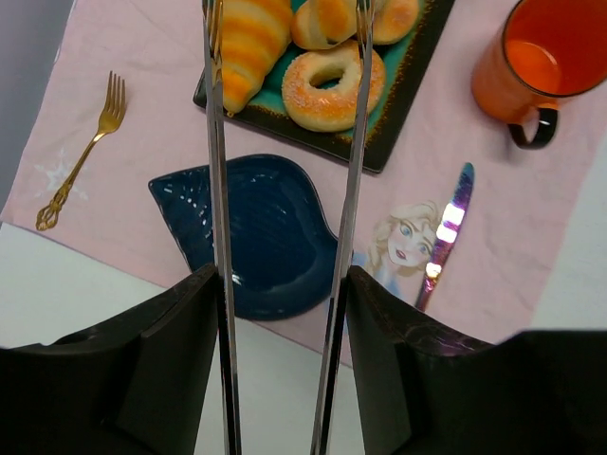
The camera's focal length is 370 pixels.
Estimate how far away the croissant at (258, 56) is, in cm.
35.1
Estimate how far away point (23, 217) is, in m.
0.43
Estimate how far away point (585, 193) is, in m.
0.35
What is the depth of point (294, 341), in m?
0.39
